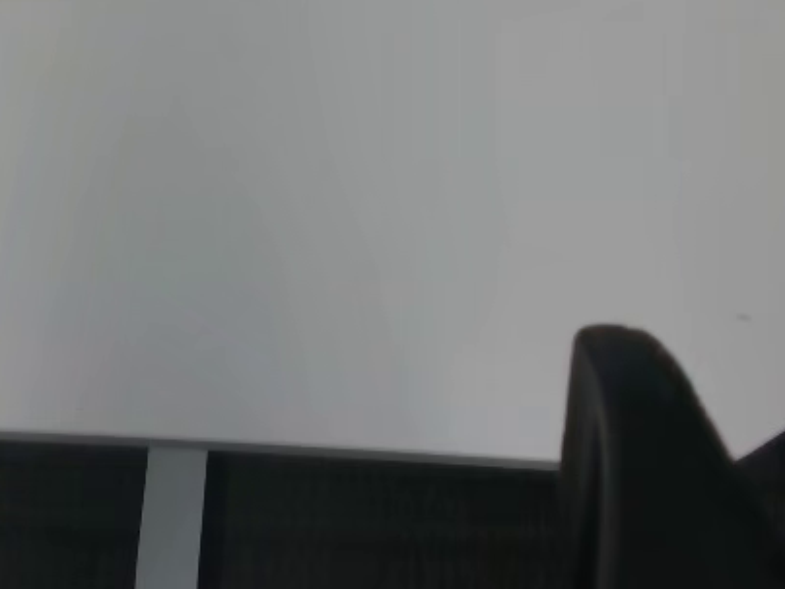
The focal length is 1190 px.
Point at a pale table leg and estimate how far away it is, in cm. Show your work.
Location: (173, 506)
Endpoints: (142, 519), (200, 524)
Span in the image = √((200 − 142)² + (524 − 519)²) = 58 px
Physical span ≈ 5.7 cm
Distance = focal length × physical span ÷ span in the image = 1190 × 5.7 ÷ 58 = 116.9 cm
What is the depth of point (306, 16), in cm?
54.7
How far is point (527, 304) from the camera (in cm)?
48.5
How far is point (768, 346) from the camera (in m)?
0.478
